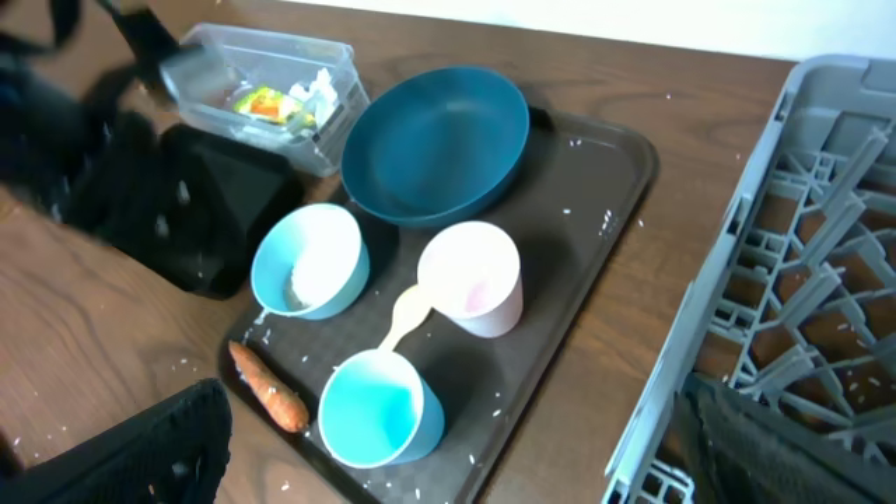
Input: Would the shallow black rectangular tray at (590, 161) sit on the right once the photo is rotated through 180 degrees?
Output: No.
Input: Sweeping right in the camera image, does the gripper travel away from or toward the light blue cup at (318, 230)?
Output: Away from.
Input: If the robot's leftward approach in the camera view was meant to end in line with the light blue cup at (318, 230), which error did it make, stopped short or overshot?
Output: Stopped short.
